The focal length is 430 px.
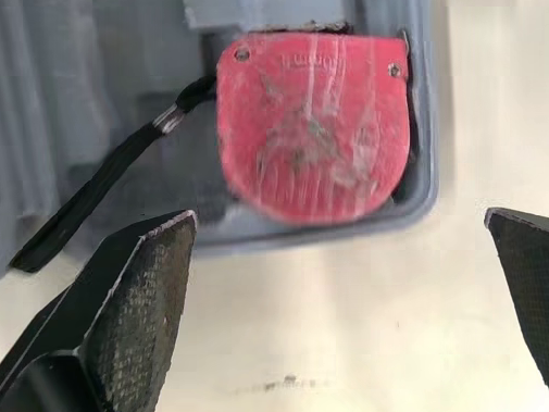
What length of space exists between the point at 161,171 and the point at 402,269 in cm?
8.6

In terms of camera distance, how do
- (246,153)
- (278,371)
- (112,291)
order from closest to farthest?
(112,291)
(246,153)
(278,371)

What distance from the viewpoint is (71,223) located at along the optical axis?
12.0 centimetres

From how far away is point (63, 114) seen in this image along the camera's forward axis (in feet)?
0.386

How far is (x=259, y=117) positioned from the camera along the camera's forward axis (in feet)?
0.375

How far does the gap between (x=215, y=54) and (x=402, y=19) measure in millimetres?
56

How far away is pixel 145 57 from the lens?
0.122m

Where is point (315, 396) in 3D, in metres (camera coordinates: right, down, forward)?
(0.015, 0.070, 0.156)

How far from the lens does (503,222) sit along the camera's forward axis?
0.294 feet

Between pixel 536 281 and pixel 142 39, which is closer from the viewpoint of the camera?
pixel 536 281

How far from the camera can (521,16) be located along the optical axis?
0.130 meters

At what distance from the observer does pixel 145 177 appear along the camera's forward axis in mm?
127

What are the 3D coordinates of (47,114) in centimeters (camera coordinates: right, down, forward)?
(-6.1, -2.4, 11.6)

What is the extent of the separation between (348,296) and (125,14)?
0.111 metres

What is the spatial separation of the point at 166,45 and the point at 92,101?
26mm

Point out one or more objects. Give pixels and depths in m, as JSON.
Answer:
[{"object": "slotted tape measure", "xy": [312, 127], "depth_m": 0.115}]

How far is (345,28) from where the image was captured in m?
0.122

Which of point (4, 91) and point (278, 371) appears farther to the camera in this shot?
point (278, 371)
